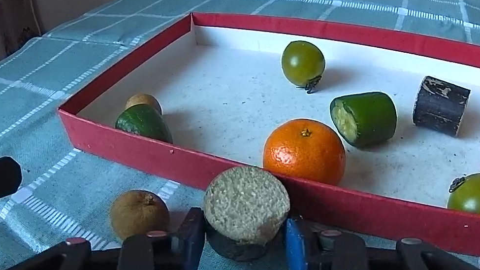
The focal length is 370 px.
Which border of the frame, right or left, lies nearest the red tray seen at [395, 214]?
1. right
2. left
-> 1
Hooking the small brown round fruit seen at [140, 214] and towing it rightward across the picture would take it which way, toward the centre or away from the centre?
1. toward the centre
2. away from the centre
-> 1
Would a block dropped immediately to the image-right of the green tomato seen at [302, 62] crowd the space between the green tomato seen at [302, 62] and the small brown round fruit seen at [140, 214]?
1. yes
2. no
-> 2
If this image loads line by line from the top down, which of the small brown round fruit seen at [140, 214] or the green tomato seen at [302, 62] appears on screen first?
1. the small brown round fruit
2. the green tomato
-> 2
